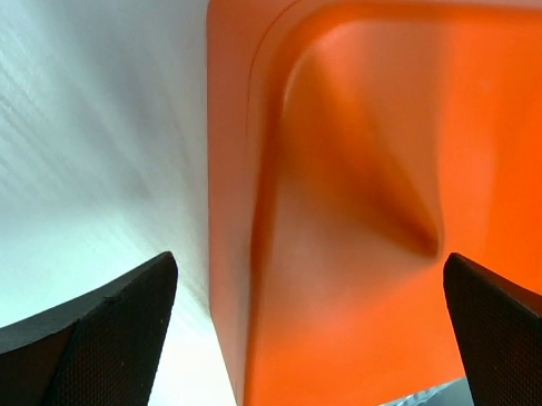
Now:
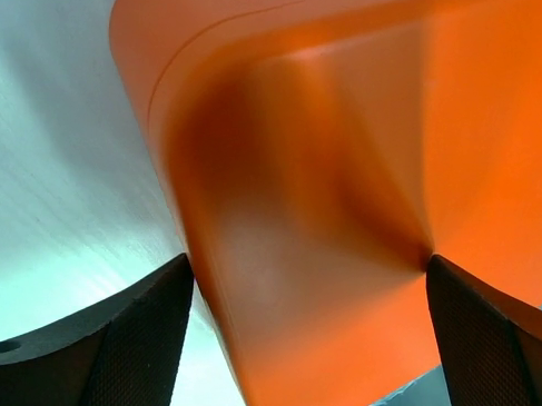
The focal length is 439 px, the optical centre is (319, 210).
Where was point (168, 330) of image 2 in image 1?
on the gripper
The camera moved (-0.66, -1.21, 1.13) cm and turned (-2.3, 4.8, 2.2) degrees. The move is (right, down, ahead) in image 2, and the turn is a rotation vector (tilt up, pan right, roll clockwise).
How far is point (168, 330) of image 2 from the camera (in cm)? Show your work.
Same point in image 1: it moves with the camera, so can't triangulate
Estimated depth ≈ 12.1 cm
